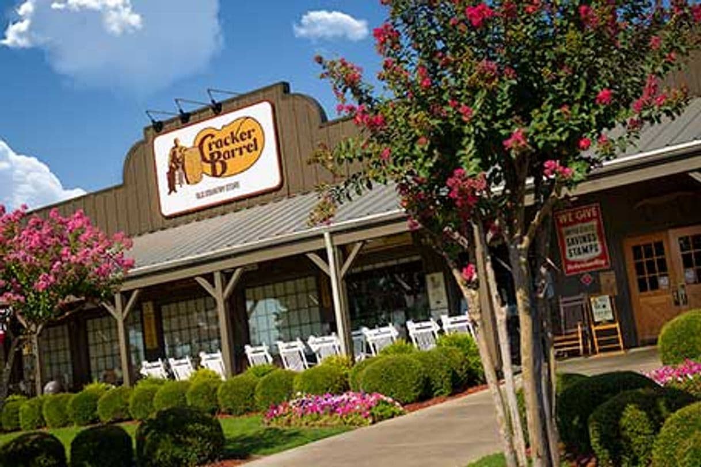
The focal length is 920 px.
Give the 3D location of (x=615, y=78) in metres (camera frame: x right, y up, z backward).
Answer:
(1.58, 0.92, -5.46)

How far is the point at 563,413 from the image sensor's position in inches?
287

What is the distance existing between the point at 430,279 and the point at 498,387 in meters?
11.9

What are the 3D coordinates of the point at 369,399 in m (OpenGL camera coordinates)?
(0.25, -2.18, -12.04)

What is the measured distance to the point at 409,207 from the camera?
19.4ft

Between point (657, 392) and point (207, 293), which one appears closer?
point (657, 392)

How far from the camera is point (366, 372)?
12.8m

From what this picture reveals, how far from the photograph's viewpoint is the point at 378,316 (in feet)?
60.5

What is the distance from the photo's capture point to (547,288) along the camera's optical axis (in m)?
5.84

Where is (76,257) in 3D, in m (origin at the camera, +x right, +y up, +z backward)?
(-3.02, -0.26, -10.10)

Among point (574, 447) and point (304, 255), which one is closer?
point (574, 447)

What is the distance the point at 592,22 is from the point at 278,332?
15.5m

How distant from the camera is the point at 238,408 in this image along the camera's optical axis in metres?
14.6

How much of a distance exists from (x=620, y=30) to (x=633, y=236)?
10.5 meters

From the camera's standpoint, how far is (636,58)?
5559mm

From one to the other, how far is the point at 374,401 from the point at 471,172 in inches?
287

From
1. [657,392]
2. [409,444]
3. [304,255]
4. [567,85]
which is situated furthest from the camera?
[304,255]

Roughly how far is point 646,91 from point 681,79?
1104 cm

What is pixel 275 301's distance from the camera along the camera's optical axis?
20.1 meters

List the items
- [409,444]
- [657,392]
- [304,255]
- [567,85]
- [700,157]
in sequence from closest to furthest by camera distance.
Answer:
[567,85] → [657,392] → [409,444] → [700,157] → [304,255]

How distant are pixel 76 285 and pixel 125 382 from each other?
916 centimetres

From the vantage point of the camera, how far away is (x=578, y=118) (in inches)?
205
